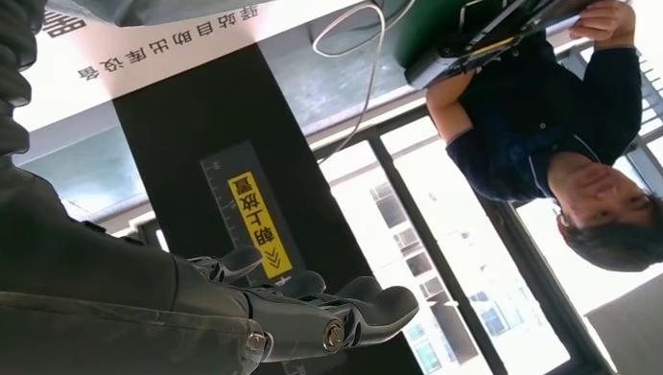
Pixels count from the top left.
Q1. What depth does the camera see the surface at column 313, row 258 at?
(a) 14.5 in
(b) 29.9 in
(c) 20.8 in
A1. (a)

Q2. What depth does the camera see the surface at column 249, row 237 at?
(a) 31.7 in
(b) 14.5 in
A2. (b)

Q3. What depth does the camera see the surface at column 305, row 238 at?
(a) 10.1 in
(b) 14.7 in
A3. (b)

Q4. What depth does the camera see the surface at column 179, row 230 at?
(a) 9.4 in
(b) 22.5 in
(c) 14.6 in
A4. (c)

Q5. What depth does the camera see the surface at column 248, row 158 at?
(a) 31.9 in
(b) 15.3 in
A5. (b)

